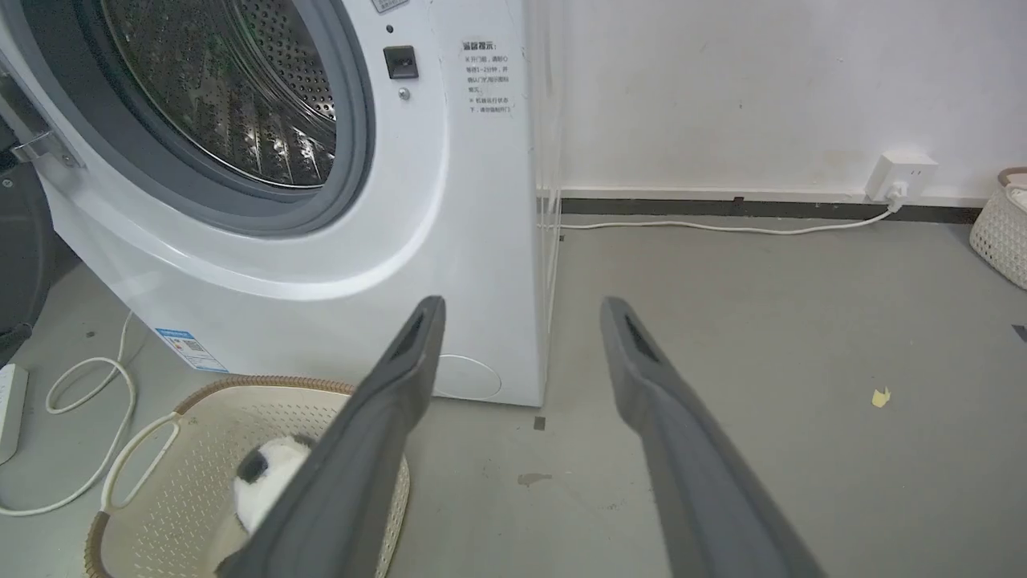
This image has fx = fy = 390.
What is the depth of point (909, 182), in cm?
74.5
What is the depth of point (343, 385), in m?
0.47
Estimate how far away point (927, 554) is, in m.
0.42
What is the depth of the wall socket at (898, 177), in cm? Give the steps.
Actual size ≈ 11.1 cm
Opposite edges: (875, 166), (924, 190)
Apparent size = √((924 − 875)² + (190 − 166)²) = 55 px
Depth = focal length × actual size / apparent size = 390 × 11.1 / 55 = 78.7 cm
